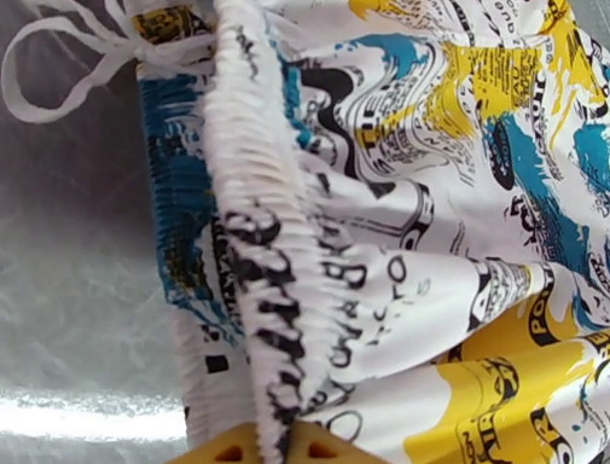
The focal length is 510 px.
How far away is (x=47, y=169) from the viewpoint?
0.560ft

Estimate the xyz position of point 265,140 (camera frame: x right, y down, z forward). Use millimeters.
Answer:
(-8, -17, 97)

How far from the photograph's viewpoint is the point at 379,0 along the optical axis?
0.223 meters

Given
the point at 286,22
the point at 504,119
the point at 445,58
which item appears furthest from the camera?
the point at 504,119

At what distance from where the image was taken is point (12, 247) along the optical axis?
16.5cm

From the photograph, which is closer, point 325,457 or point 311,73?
point 325,457

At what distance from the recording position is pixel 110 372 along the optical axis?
0.190 m

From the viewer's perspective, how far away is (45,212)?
172 millimetres

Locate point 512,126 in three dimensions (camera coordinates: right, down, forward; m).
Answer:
(0.127, -0.062, 0.286)

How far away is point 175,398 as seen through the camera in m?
0.207

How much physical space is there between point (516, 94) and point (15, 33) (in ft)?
0.908

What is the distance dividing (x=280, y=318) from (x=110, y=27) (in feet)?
0.489

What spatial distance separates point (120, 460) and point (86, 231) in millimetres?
102

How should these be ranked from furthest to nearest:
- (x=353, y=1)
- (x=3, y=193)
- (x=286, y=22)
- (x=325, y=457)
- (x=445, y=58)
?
(x=445, y=58) > (x=353, y=1) > (x=286, y=22) > (x=3, y=193) > (x=325, y=457)

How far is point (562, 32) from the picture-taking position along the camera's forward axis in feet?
1.059

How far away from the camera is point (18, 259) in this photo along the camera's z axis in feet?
0.547

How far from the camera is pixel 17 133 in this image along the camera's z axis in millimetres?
163

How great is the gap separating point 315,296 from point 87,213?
124 millimetres

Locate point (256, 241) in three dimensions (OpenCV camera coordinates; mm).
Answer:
(-9, 2, 90)

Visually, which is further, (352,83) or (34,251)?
(352,83)

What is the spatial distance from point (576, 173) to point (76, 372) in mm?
332

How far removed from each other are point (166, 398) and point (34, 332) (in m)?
0.063

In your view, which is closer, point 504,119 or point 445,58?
point 445,58
